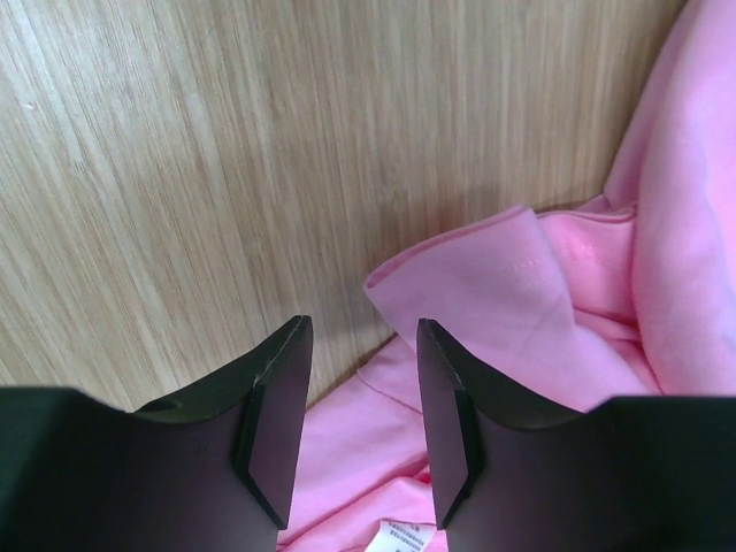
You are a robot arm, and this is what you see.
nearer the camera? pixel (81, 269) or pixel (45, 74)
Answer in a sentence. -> I'd say pixel (45, 74).
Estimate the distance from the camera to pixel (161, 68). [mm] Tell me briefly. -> 118 mm.
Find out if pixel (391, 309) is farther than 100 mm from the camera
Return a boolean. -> true
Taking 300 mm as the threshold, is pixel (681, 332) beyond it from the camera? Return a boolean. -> false
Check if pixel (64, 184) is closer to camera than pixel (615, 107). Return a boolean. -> true
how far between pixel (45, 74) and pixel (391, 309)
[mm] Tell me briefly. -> 118 mm
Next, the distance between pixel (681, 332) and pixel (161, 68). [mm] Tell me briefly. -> Just about 173 mm.
